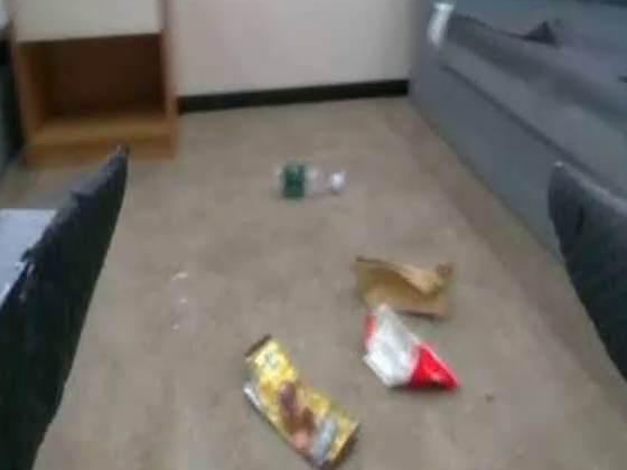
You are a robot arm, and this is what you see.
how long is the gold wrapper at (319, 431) Approximately 205 millimetres
